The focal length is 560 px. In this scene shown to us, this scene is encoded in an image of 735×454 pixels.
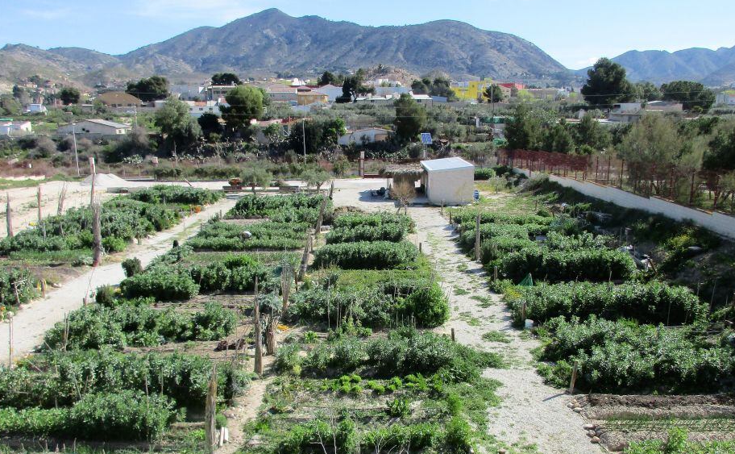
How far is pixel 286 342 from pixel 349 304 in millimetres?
2132

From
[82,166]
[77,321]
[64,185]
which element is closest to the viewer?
[77,321]

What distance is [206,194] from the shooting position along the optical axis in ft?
109

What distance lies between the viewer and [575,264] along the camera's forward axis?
17.4m

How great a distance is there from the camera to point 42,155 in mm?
55417

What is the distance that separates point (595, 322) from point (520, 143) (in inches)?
1228

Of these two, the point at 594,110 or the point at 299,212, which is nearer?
the point at 299,212

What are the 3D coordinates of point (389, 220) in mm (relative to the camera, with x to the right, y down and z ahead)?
(986, -279, 24957)

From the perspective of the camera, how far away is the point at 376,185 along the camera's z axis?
39282 millimetres

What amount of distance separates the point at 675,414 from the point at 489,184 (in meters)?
28.6

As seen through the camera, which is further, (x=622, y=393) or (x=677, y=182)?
(x=677, y=182)

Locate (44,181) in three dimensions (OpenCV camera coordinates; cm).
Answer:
(-2235, -311, 3960)

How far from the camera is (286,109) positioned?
73.4 metres

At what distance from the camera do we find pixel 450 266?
65.4 feet

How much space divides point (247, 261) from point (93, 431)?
9.28 metres

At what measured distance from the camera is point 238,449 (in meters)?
9.22

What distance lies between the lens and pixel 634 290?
14525 millimetres

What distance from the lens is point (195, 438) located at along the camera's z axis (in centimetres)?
934

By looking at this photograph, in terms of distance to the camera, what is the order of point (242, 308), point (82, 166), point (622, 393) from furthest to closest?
point (82, 166), point (242, 308), point (622, 393)

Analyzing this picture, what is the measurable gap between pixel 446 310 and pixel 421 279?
215cm

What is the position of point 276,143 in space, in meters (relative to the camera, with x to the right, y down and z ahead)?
(-8.88, -8.13, 55.78)

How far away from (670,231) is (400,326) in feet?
39.9

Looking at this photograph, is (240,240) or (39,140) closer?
(240,240)
